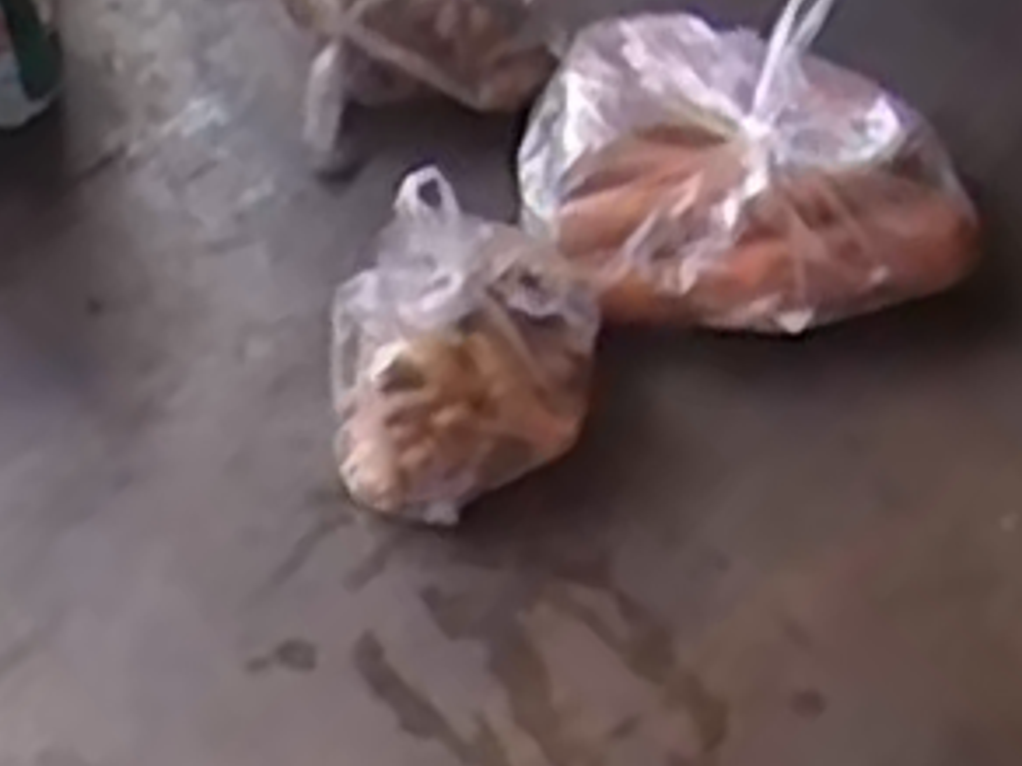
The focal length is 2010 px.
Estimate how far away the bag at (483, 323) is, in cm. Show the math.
Opposite edges: (434, 165), (434, 525)
Actual size ≈ 19.0 cm
Size in the image = 525 - 165 = 360 px
Distance from the camera = focal length * actual size / size in the image = 2010 * 19.0 / 360 = 106.1 cm
